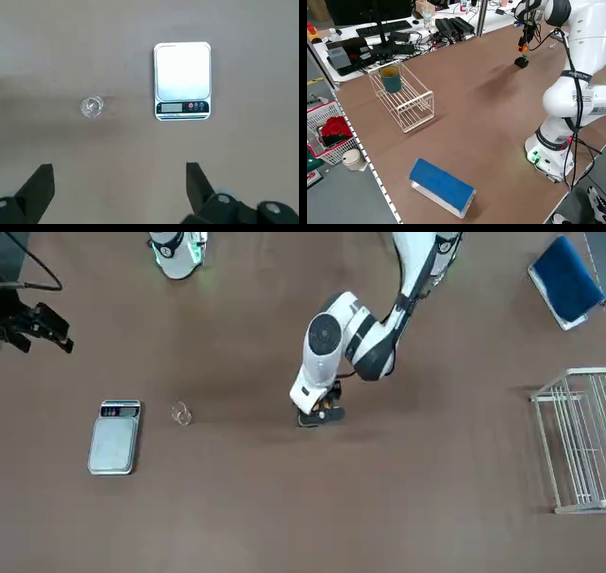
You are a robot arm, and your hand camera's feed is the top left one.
distance, fingertips to the scale at (181, 81): 44 cm
